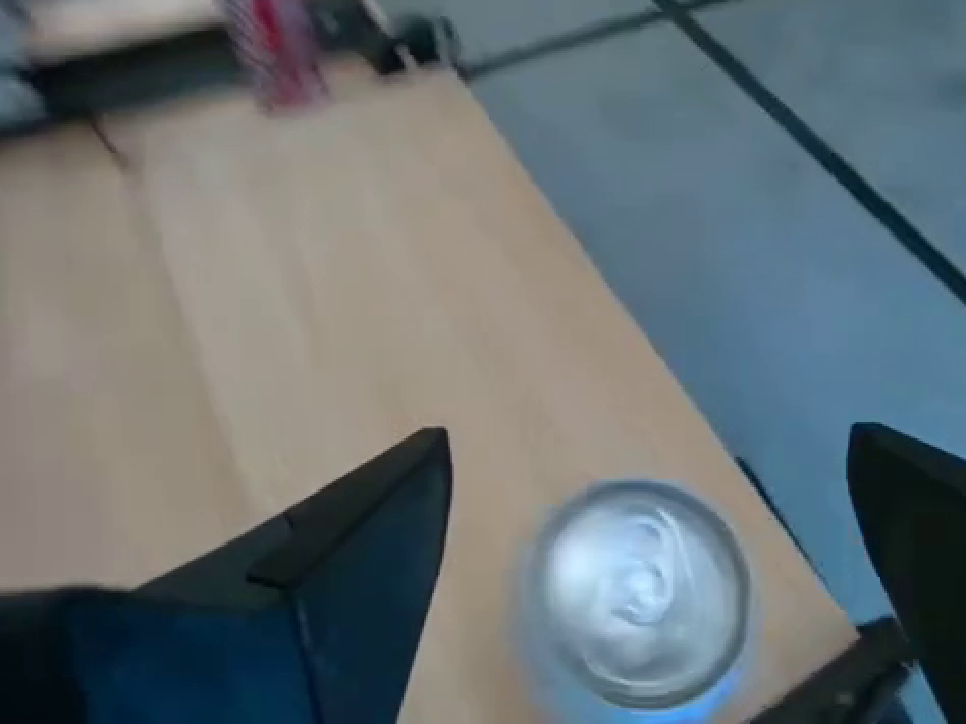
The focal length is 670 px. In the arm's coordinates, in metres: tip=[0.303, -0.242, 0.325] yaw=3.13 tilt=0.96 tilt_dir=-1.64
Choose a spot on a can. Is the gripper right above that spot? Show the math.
Can: pixel (634, 625)
Spot straight below the gripper: (609, 574)
Offset right in the image ≈ 0.005 m
Offset up in the image ≈ -0.011 m
Image right, in the arm's axes = (cos(yaw), sin(yaw)) = (cos(3.13), sin(3.13)) = (-1.000, 0.012)
Image up, in the arm's axes = (-sin(yaw), cos(yaw)) = (-0.012, -1.000)
Move = offset right × image right + offset up × image up = 0.005 × (-1.000, 0.012) + (-0.011) × (-0.012, -1.000) = (-0.005, 0.011) m
Goal = tip + move = (0.303, -0.242) + (-0.005, 0.011) = (0.298, -0.231) m
Distance to move = √((-0.005)² + 0.011²) = 0.012 m
Lined up (within 0.02 m)? 0.012 < 0.02, so yes
